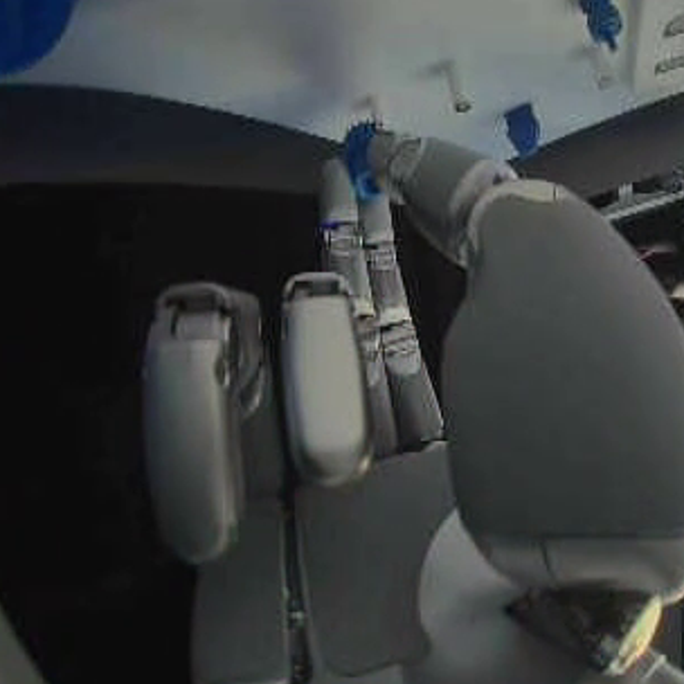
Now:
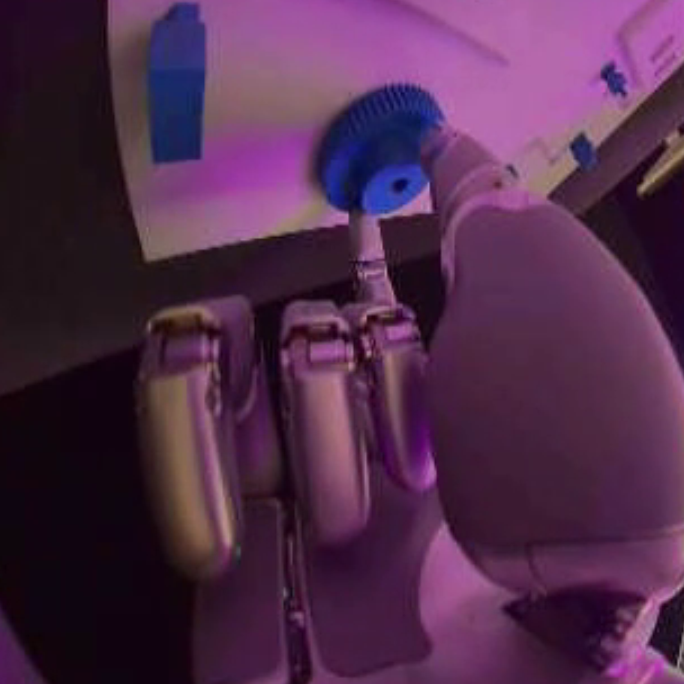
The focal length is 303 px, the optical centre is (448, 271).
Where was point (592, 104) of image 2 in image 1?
[554, 57]
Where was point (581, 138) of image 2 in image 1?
[526, 111]
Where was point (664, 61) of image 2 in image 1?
[676, 56]
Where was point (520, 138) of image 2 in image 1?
[408, 37]
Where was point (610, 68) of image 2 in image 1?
out of view
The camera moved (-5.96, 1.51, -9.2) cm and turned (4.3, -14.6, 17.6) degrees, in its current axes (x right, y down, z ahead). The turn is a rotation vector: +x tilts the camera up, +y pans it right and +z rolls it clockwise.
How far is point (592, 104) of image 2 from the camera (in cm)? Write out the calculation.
Same point in image 1: (554, 57)
Lens distortion: too large to triangulate
Estimated depth ≈ 21.7 cm
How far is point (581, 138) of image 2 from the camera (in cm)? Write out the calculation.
Same point in image 1: (526, 111)
Lens distortion: too large to triangulate
Estimated depth ≈ 25.8 cm
